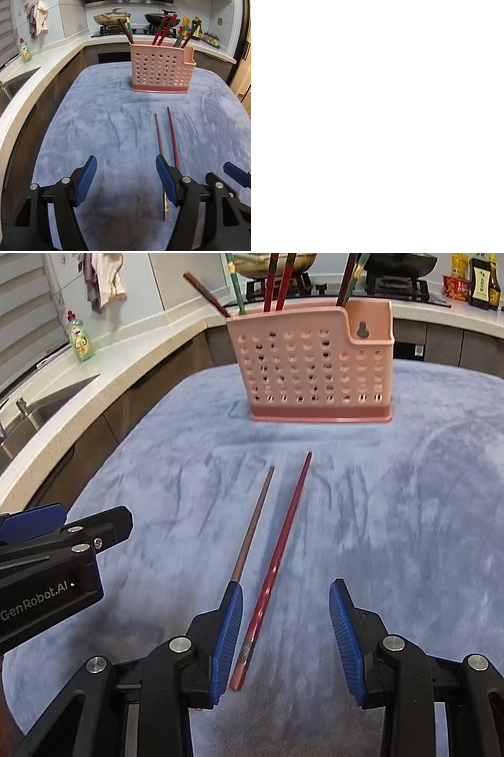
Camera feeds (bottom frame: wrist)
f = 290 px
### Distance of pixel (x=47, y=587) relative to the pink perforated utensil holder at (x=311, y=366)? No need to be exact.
about 32 cm

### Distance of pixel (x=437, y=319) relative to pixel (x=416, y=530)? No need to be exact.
about 75 cm

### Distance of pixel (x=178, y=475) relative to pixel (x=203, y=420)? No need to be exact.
about 12 cm

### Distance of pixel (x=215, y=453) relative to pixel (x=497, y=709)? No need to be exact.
about 35 cm

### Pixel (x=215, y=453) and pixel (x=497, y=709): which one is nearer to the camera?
pixel (x=497, y=709)

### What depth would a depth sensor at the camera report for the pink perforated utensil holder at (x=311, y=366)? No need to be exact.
about 30 cm

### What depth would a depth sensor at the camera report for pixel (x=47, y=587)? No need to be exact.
about 7 cm

